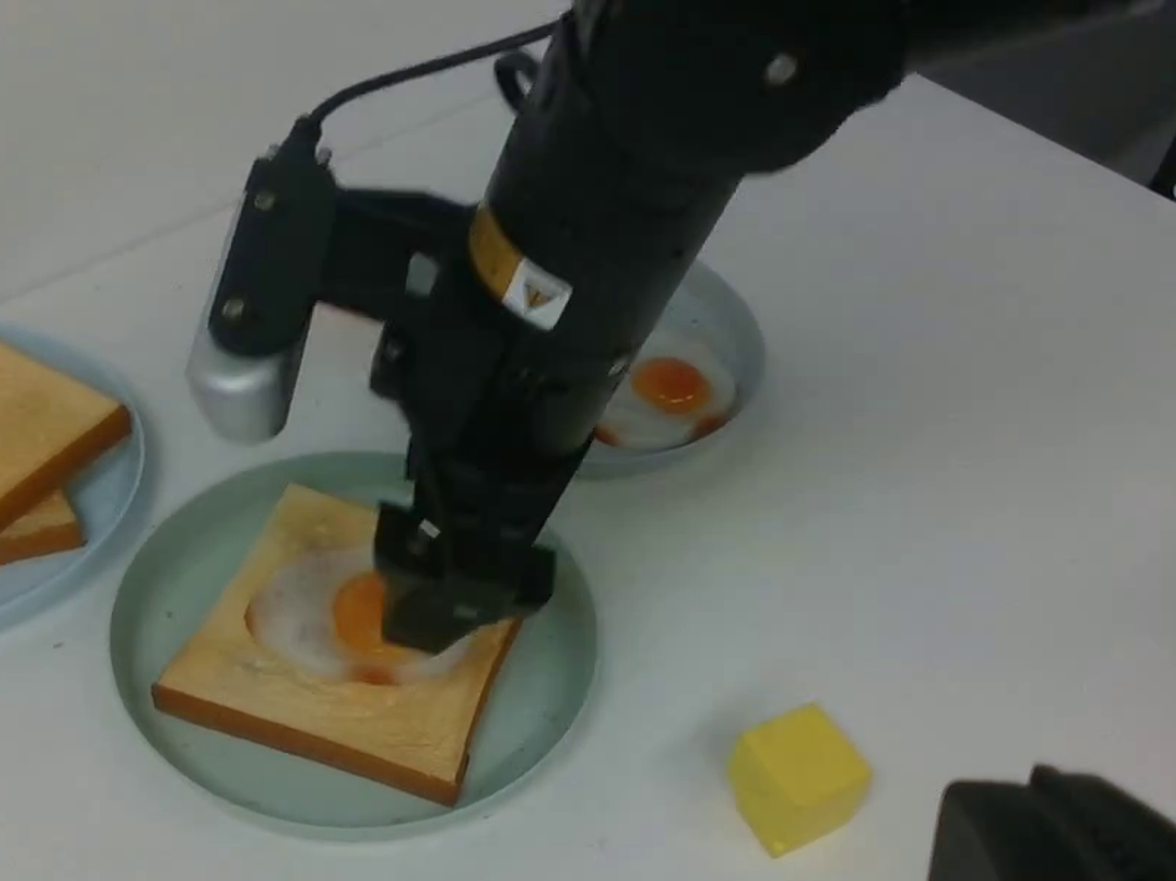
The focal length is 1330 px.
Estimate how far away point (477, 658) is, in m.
0.502
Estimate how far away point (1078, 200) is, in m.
0.812
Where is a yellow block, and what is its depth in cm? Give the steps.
Position in the image: (798, 767)
Edge pixels: (738, 806), (853, 748)
Apparent span = √((853 − 738)² + (806 − 748)²) = 129 px
Physical span ≈ 4.6 cm
Distance from the camera = focal length × physical span / apparent span = 1330 × 4.6 / 129 = 47.4 cm
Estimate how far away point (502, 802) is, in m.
0.481
